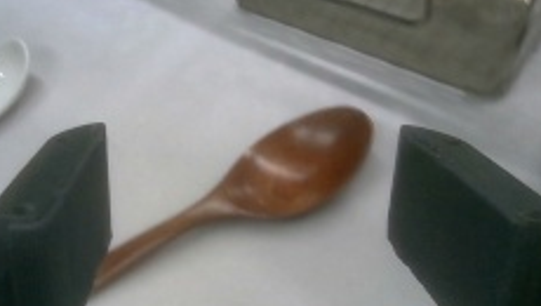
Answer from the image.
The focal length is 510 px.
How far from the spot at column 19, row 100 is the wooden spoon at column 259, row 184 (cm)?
That's roughly 16.5 centimeters.

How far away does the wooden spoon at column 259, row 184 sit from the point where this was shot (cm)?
Its depth is about 21.2 centimeters.

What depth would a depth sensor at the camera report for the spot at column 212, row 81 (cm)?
Roughly 26.6 centimeters from the viewpoint.

